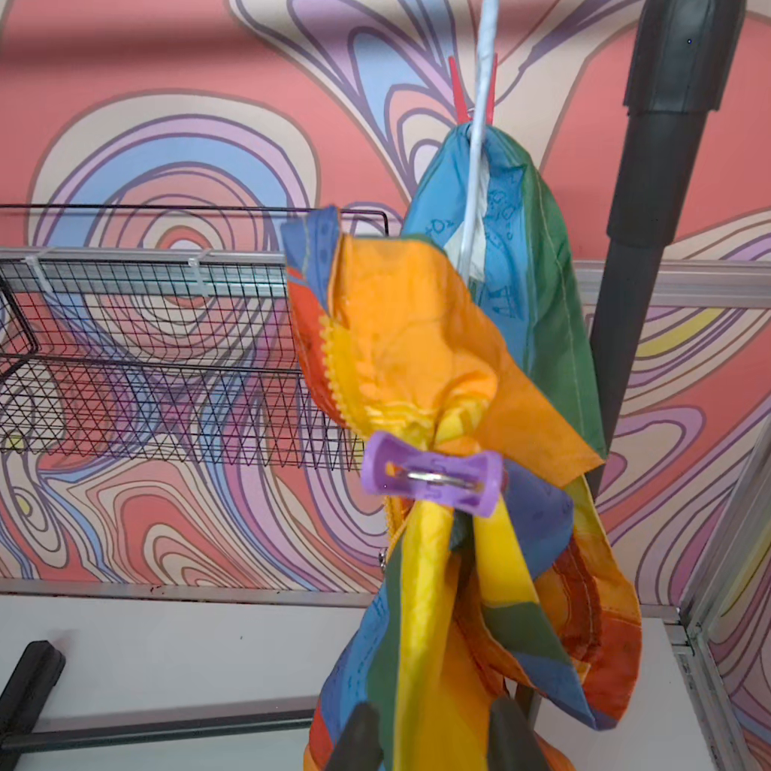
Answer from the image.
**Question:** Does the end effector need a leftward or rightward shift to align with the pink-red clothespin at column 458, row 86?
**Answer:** right

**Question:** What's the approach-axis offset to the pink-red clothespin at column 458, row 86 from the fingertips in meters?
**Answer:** 0.412 metres

